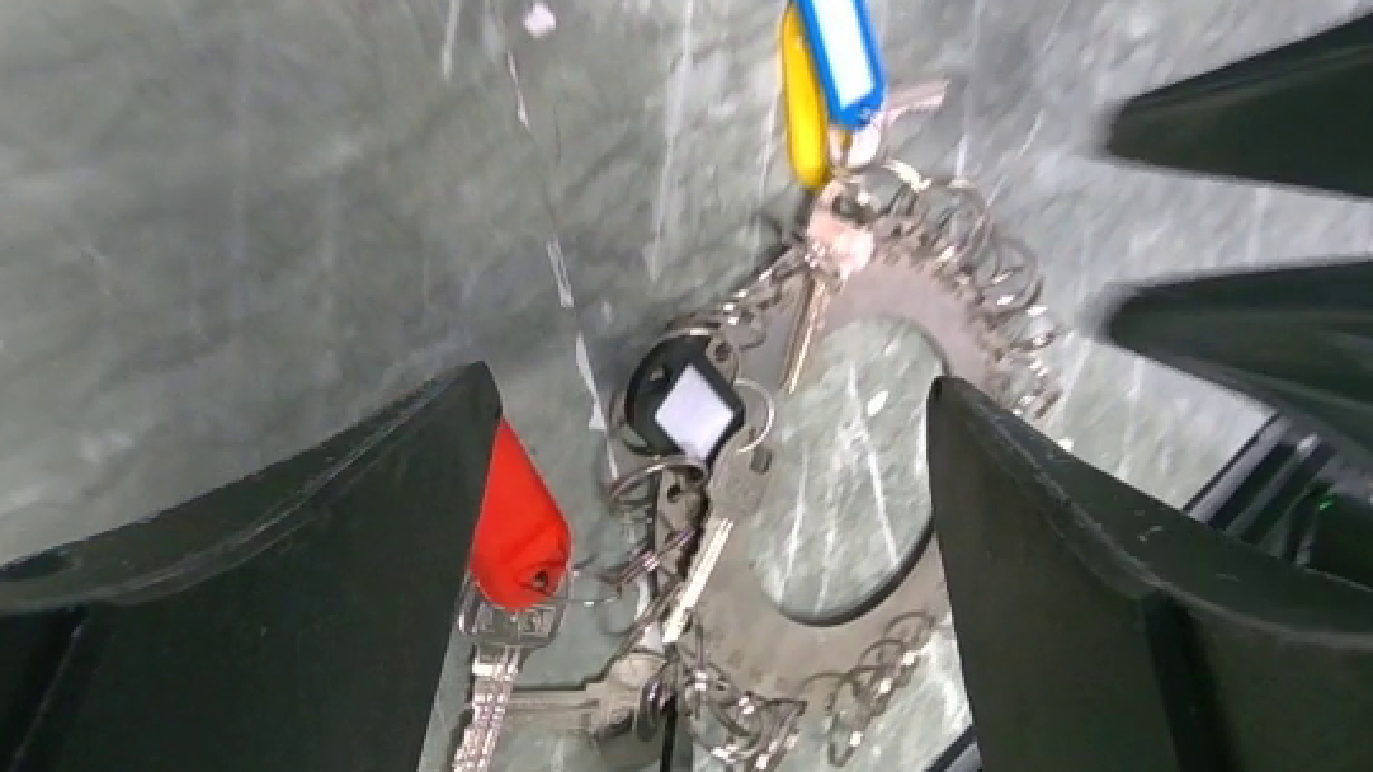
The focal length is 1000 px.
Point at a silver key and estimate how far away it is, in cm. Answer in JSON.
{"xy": [503, 633], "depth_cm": 20.8}
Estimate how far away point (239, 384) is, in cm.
16.7
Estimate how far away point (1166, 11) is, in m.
0.35
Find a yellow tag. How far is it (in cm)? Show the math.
Position in the image: (803, 95)
Endpoints: (796, 3), (813, 190)
Span in pixels = √((813 - 796)² + (190 - 3)²) = 188 px
True span ≈ 4.5 cm
Depth = focal length · true span / span in pixels = 1000 · 4.5 / 188 = 23.9 cm
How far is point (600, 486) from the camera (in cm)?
21.9
